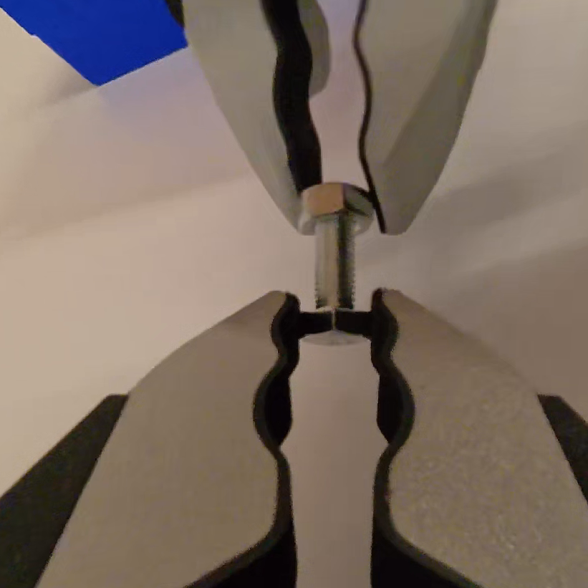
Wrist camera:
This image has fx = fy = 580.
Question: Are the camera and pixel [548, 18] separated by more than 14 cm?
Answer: yes

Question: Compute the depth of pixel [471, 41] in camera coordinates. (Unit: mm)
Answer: 115

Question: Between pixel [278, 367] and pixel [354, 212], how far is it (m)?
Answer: 0.051

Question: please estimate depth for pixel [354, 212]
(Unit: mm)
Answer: 137

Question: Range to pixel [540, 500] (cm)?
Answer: 7.3

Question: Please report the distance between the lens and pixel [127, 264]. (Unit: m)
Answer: 0.312

